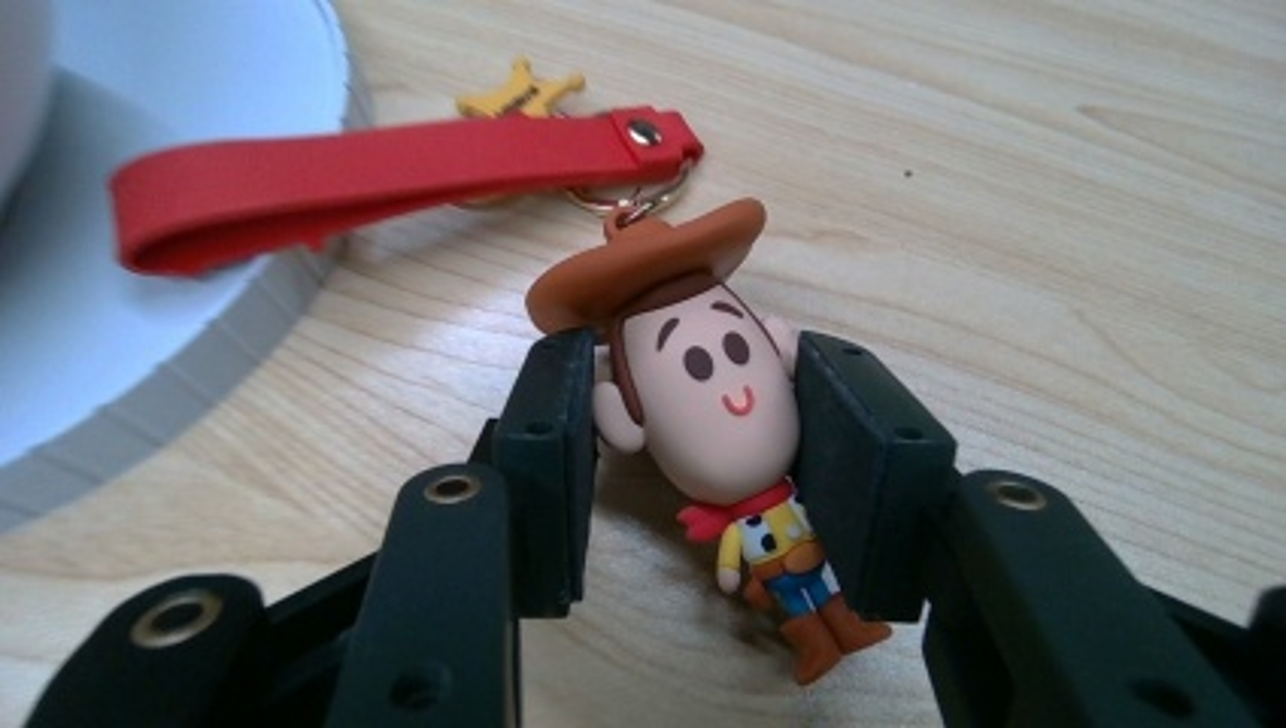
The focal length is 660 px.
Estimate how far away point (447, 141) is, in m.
0.122
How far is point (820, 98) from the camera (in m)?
0.159
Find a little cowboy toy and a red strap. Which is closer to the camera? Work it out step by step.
Little cowboy toy: pixel (714, 411), depth ≈ 8.3 cm
Red strap: pixel (377, 174), depth ≈ 11.5 cm
Comparison: 8.3 < 11.5
Closer: little cowboy toy
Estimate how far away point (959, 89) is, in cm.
16.3
